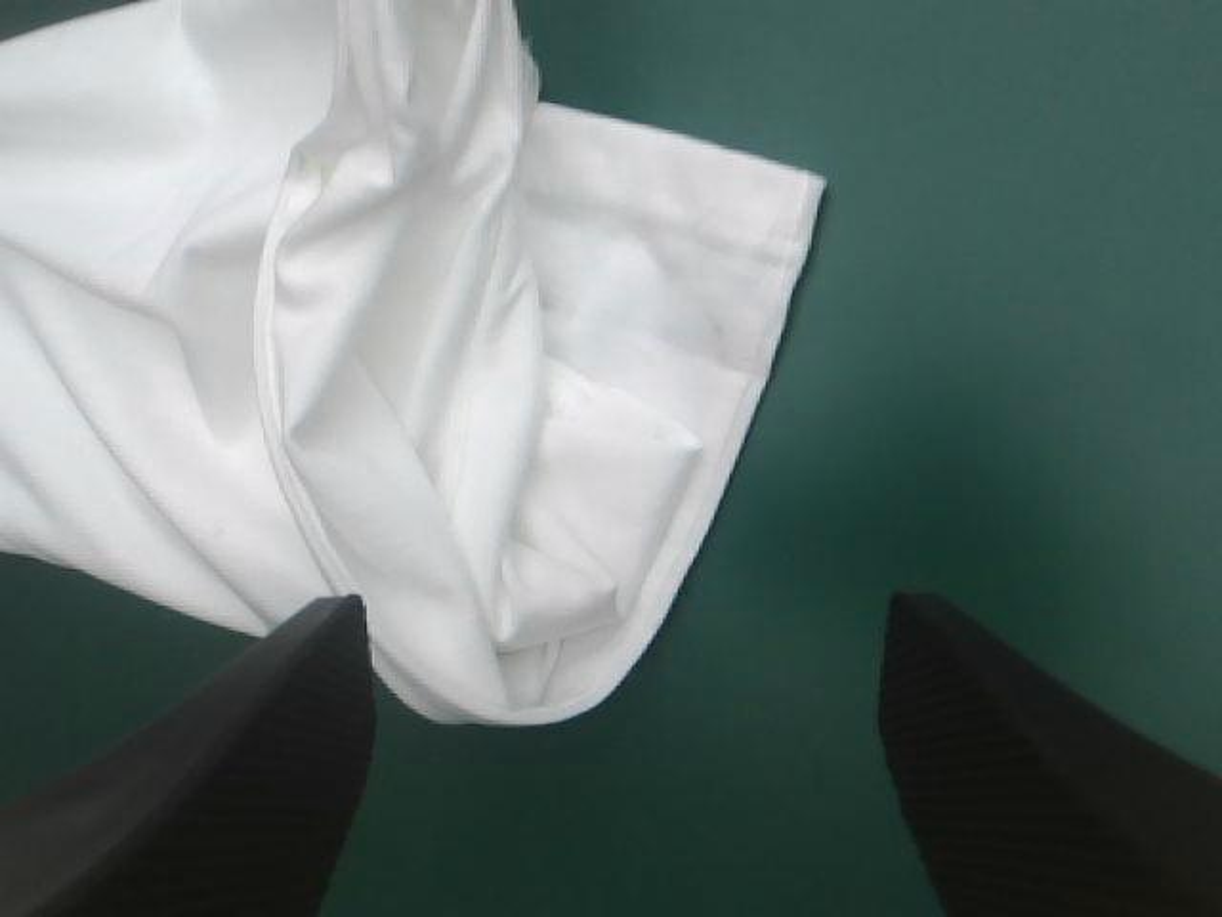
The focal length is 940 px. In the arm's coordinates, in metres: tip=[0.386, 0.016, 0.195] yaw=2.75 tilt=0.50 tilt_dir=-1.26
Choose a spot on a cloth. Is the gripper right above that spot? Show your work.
Cloth: at (401, 333)
Going straight down, the gripper lands at: (770, 555)
Gap right in the picture: about -0.105 m
Gap up in the picture: about 0.056 m
Picture right, in the arm's axes = (cos(yaw), sin(yaw)) = (cos(2.75), sin(2.75)) = (-0.924, 0.382)
Picture up, in the arm's axes = (-sin(yaw), cos(yaw)) = (-0.382, -0.924)
Move = gap right * picture right + gap up * picture up = -0.105 * (-0.924, 0.382) + 0.056 * (-0.382, -0.924) = (0.076, -0.092) m
New position = tip + move = (0.386, 0.016) + (0.076, -0.092) = (0.462, -0.076) m
Distance to move = sqrt(0.076^2 + (-0.092)^2) = 0.119 m
Lined up (within 0.02 m)? 0.119 >= 0.02, so no
